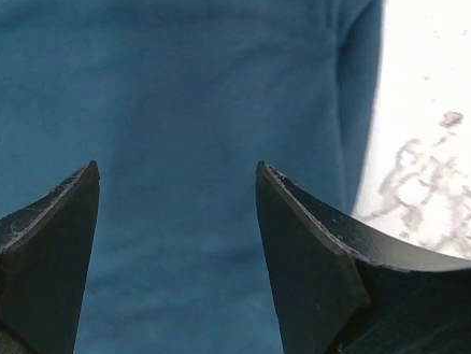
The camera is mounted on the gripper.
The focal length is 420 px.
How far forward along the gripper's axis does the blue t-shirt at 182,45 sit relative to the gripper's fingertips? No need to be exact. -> 6 cm
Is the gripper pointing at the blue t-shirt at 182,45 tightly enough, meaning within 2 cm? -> yes
